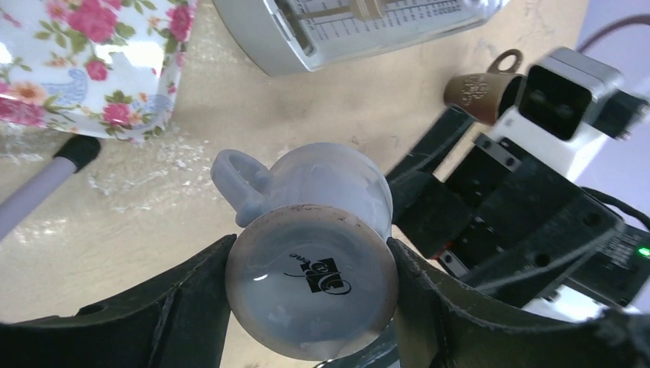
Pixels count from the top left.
Would you say the spot at pixel (576, 90) lies more than 400 mm from where the camera is? Yes or no? -> no
Can you tell how far the spot at pixel (125, 233) is from the camera? Give it in millimetres. -> 273 mm
Could you estimate how far the spot at pixel (289, 123) is from the camera? Give it in millimetres. -> 327 mm
From the camera, how far is the spot at pixel (468, 128)? Give it in millimetres. -> 221 mm
Find the distance between the spot at pixel (490, 69) and the camera. Give it in millimetres. -> 422 mm
Tell me the distance between the spot at pixel (468, 128) and the spot at pixel (523, 133). Give it in millimetres. -> 35 mm
Measure the spot at pixel (125, 233) to the spot at pixel (576, 90), straight line. Give it in millimetres. -> 333 mm
